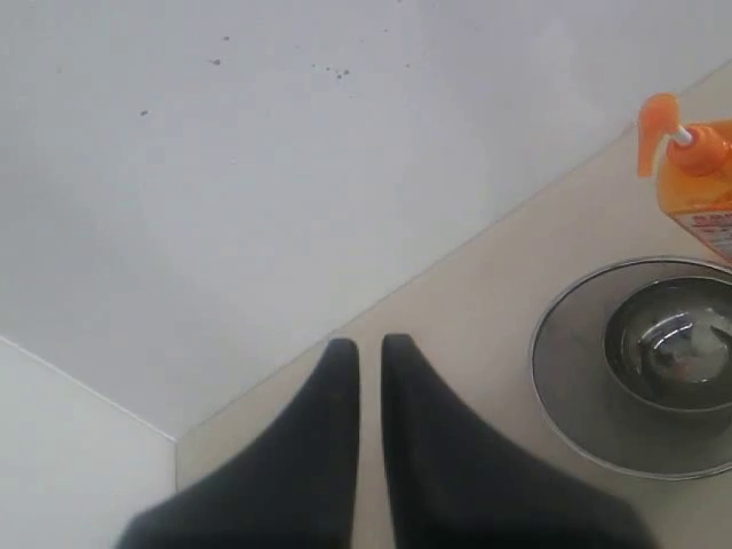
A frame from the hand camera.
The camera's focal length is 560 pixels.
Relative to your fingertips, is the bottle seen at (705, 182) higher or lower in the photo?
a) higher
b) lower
a)
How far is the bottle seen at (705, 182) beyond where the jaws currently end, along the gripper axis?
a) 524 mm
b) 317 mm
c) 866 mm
b)
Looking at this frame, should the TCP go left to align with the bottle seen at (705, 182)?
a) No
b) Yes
a)
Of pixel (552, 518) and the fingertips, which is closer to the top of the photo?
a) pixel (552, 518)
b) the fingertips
b)
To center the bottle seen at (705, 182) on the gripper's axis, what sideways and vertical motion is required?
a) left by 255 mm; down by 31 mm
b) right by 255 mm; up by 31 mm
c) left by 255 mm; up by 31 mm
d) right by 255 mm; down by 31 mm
d)
